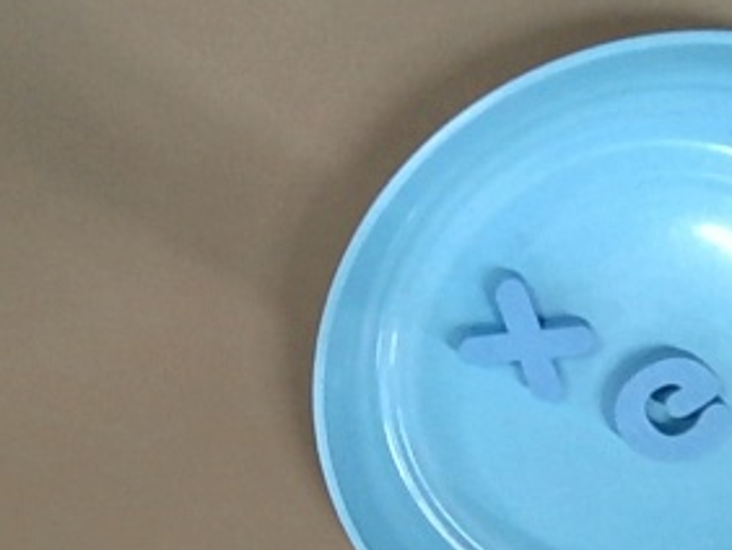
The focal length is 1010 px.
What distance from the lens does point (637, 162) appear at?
27.4cm

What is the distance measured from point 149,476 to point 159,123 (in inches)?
4.36

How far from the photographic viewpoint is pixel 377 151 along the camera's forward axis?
0.286 meters

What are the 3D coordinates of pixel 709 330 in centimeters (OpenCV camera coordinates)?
(9.8, 1.6, 28.6)

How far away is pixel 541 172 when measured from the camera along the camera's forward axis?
0.275m

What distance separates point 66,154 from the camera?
294mm

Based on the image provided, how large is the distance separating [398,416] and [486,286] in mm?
46

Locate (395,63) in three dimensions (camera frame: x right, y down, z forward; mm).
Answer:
(8, -58, 280)

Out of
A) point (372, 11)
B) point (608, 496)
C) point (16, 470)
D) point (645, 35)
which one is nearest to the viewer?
point (645, 35)

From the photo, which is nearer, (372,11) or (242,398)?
(372,11)

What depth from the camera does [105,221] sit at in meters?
0.298

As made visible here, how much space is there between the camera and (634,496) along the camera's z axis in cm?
29.9

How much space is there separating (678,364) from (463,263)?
0.067 m

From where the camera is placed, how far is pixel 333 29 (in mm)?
279

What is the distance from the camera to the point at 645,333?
287 mm

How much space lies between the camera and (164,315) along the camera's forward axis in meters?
0.303

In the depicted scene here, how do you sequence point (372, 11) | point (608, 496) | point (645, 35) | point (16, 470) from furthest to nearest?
point (16, 470), point (608, 496), point (372, 11), point (645, 35)

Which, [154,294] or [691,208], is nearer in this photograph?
[691,208]

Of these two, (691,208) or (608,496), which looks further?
(608,496)

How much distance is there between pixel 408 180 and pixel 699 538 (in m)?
0.143

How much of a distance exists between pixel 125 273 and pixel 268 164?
0.055m

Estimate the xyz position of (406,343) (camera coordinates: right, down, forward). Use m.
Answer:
(0.012, 0.020, 0.289)

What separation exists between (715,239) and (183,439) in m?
0.169
